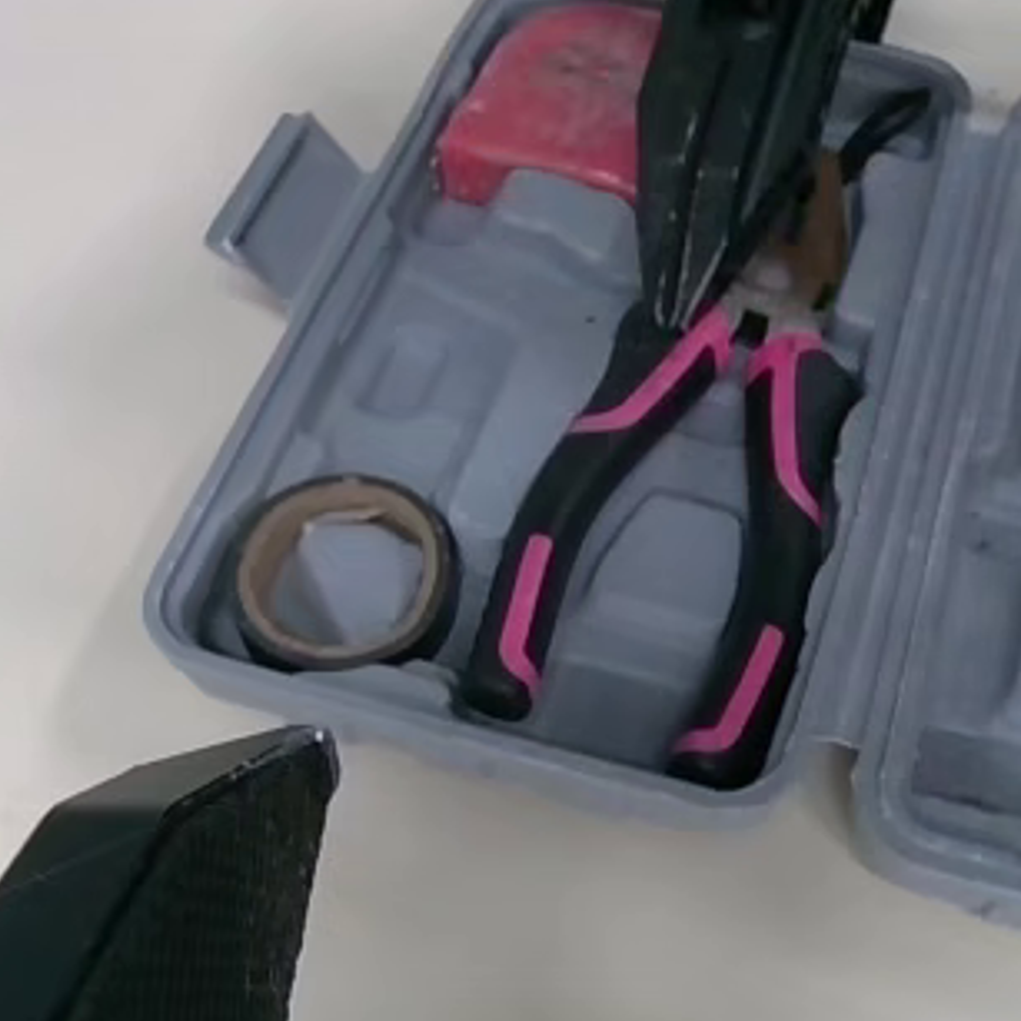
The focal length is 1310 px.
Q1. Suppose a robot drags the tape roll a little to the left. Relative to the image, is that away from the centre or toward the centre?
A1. away from the centre

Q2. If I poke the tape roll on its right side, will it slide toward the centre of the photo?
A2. no

